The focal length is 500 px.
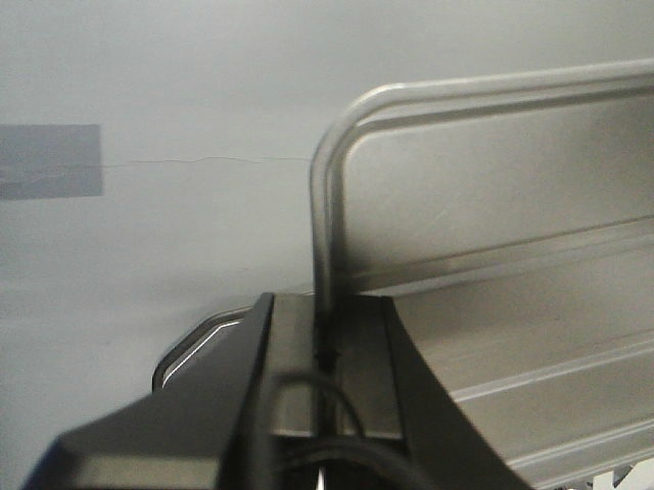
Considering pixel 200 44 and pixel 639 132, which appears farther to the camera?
pixel 200 44

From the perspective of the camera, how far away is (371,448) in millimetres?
68

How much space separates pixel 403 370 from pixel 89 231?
93.2 centimetres

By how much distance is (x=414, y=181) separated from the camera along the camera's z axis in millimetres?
131

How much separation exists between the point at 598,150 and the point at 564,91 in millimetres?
22

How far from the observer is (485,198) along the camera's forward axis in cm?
14.0

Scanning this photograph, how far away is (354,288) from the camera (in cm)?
13.1

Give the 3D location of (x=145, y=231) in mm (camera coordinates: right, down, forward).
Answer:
(-316, 16, 937)

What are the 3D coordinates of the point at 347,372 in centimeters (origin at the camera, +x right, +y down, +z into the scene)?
(0.5, 2.6, 8.6)

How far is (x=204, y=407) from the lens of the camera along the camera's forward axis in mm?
70

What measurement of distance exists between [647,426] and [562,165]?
0.119 metres

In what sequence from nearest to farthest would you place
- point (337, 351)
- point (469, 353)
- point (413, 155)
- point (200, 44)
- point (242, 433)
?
point (242, 433) < point (337, 351) < point (413, 155) < point (469, 353) < point (200, 44)

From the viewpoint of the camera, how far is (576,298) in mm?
165

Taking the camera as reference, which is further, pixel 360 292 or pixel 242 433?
pixel 360 292

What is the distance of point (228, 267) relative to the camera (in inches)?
38.82

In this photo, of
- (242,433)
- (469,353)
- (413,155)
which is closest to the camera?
(242,433)

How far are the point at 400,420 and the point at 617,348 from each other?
0.143m

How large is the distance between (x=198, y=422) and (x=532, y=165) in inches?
4.52

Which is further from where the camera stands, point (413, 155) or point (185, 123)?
point (185, 123)

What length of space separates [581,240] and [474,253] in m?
0.038

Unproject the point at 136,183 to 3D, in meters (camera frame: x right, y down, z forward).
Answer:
(-0.327, -0.072, 0.921)

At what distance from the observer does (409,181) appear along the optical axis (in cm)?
13.0

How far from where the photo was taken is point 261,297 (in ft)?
0.388
